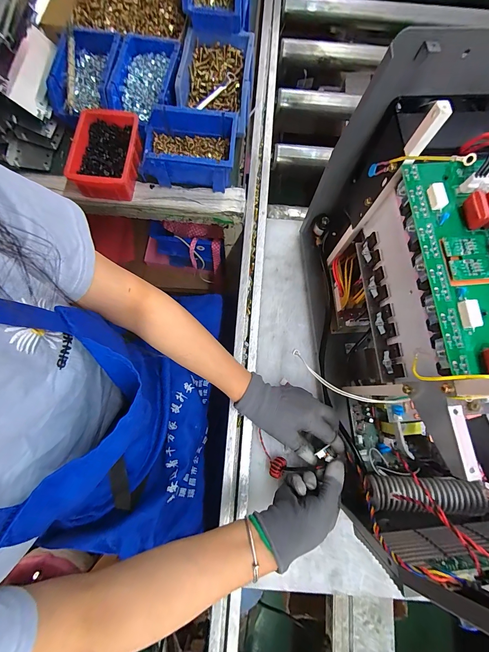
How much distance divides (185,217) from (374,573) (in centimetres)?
64.3

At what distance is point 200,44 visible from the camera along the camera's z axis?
20.47 inches

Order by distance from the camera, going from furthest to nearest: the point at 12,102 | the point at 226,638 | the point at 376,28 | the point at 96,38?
the point at 376,28
the point at 96,38
the point at 12,102
the point at 226,638

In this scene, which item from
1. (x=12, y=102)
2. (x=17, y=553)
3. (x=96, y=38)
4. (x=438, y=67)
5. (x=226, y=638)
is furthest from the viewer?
(x=96, y=38)

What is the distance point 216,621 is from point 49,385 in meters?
0.402

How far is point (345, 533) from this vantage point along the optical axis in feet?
1.364

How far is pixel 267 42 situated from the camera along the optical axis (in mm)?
657

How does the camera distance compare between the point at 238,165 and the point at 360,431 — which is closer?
the point at 360,431

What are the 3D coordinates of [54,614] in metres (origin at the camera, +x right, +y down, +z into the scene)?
(-0.172, 0.262, 0.255)

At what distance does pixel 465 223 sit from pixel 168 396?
0.487m

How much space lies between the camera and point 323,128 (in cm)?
67.5

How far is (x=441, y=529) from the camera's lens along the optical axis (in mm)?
329

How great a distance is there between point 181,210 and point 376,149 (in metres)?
0.321

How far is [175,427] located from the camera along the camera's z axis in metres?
0.512

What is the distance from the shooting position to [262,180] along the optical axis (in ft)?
1.823

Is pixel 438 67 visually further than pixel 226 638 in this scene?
No

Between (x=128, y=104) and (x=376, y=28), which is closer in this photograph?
(x=128, y=104)

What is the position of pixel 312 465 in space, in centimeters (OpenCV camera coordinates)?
(9.6, 19.7, 39.8)

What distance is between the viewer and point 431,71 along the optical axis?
265mm

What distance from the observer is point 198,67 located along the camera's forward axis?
1.724 ft

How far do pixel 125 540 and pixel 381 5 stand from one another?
1248 millimetres

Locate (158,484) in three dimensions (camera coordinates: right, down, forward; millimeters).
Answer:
(-148, 272, 483)

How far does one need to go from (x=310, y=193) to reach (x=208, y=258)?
0.293 metres
